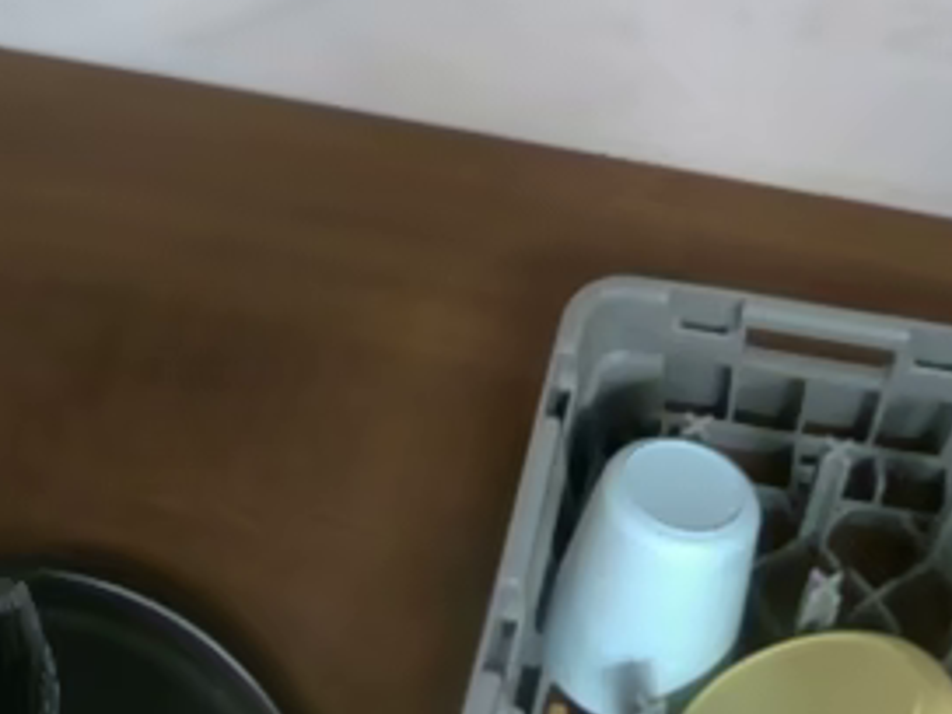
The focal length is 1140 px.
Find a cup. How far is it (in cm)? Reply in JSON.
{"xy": [656, 565], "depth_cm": 38.0}
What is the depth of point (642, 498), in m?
0.39
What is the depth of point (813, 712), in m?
0.36
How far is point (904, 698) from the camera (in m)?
0.35
